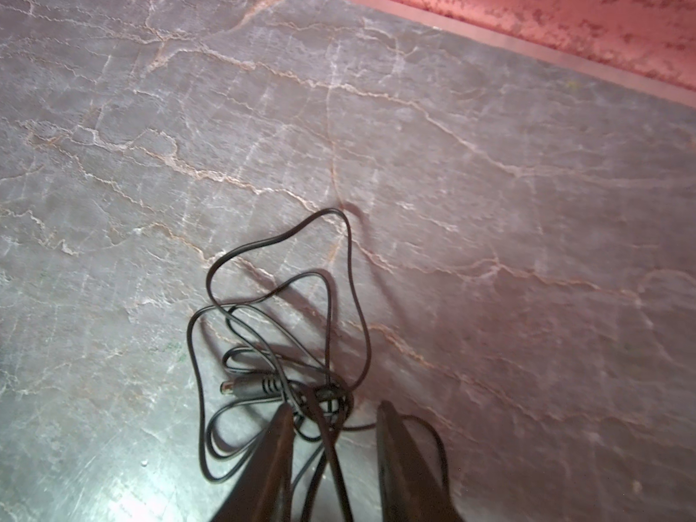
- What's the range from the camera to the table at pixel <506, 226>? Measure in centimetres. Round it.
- approx. 14 centimetres
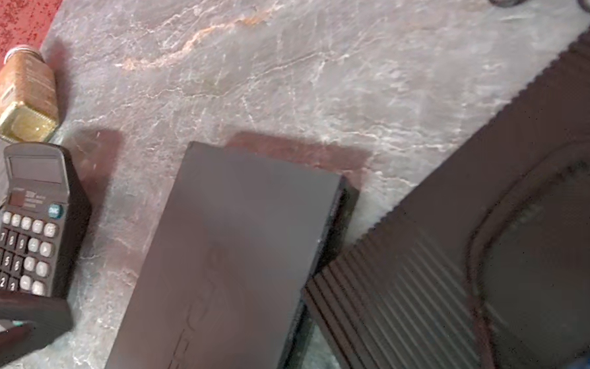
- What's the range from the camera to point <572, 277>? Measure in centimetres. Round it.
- approx. 15 centimetres
